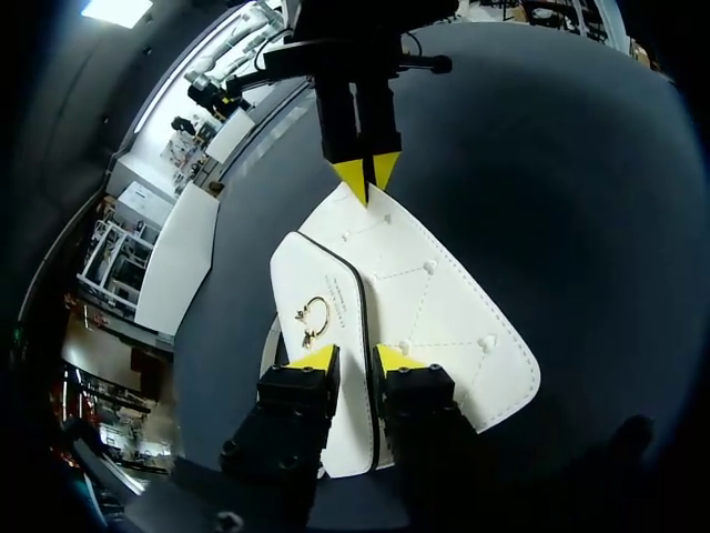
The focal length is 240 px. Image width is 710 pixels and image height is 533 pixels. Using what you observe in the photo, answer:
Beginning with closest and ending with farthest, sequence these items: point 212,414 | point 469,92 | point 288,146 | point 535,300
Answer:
point 535,300 → point 469,92 → point 212,414 → point 288,146

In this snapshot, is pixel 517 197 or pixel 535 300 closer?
pixel 535 300

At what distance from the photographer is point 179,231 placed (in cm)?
45.8

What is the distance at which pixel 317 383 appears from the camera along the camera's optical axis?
3.05 inches

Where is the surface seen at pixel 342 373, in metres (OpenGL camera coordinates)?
(-0.007, -0.062, -0.123)

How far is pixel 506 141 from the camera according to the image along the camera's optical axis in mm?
174

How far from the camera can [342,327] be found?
0.443 ft

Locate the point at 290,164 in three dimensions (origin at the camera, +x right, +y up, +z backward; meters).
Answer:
(-0.133, 0.206, -0.442)

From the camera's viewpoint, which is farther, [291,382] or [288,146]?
[288,146]

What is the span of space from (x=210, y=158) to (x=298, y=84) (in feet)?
14.239

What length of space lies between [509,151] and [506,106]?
0.088 meters

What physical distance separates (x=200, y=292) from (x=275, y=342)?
382mm

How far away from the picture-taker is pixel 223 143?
3.772 feet

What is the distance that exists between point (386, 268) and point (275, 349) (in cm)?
17.8

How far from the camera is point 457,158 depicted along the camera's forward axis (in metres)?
0.204

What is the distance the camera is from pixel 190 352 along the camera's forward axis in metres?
0.413

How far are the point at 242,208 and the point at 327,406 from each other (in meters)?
0.545

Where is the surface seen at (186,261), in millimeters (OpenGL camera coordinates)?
(-389, 8, -445)

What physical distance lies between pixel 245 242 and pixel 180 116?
541.9cm

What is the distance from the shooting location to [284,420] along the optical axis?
0.063 metres

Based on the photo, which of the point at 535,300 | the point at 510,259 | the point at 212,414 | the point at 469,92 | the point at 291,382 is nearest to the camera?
the point at 291,382

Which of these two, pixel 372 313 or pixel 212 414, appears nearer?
pixel 372 313

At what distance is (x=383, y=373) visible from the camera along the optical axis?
0.087 meters
